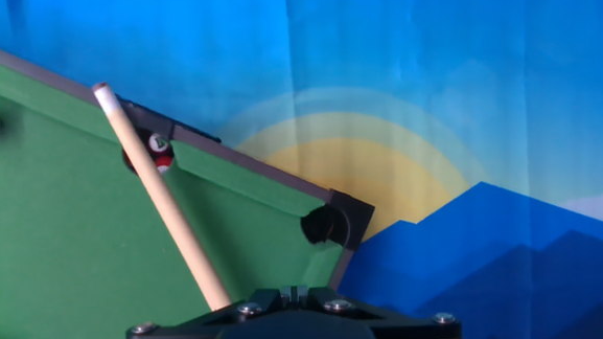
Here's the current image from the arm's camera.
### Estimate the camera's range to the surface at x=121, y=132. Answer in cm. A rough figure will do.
about 32 cm

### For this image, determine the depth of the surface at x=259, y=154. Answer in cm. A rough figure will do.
about 42 cm

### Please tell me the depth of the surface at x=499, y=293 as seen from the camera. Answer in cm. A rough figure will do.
about 48 cm

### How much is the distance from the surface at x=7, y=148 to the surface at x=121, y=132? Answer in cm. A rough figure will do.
about 8 cm

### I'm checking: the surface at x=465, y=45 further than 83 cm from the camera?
no

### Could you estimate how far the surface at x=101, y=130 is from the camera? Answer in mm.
about 329 mm

